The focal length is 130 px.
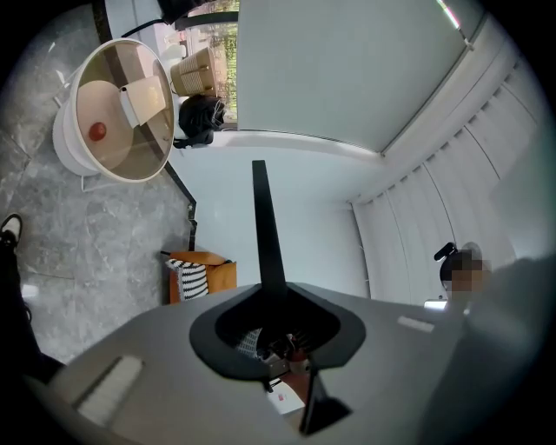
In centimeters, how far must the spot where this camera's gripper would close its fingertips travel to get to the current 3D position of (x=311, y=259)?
179.6

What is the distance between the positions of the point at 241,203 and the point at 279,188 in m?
0.63

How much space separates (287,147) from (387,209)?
176.7cm

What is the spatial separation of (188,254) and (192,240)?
717 mm

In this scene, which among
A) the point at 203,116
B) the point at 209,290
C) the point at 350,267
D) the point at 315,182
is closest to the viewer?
the point at 203,116

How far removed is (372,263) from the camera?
1824 millimetres

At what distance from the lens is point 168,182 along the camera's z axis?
113.0 centimetres

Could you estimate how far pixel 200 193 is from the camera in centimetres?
155.5

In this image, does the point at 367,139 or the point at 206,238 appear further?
the point at 206,238

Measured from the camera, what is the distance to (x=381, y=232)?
1.74 m

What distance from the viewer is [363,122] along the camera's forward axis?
3.182 feet

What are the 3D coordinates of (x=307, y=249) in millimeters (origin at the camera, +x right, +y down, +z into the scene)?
(448, 394, 1805)

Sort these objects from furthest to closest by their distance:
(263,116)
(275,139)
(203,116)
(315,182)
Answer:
(315,182)
(275,139)
(263,116)
(203,116)

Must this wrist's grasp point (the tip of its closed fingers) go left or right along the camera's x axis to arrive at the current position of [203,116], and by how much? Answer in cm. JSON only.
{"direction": "left", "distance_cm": 48.0}

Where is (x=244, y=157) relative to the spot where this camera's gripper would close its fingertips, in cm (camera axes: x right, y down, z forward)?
(-29.0, -64.2, 99.9)

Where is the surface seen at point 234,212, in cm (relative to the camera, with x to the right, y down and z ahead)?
(-57.8, -13.8, 182.4)

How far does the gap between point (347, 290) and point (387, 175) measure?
5.730 feet

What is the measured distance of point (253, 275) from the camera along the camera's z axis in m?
1.58

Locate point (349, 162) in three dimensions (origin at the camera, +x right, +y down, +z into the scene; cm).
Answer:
(81.7, -65.3, 126.0)

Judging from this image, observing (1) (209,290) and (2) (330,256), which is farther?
(2) (330,256)

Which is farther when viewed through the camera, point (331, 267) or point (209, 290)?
point (331, 267)

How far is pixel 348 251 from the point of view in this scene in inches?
75.05

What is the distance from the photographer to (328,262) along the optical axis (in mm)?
1796

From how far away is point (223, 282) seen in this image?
1.36m

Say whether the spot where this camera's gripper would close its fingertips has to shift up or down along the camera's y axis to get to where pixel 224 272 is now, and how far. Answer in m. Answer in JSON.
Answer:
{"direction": "down", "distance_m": 0.527}

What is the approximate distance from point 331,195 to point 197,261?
77.52 inches

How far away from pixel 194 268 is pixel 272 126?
4.758ft
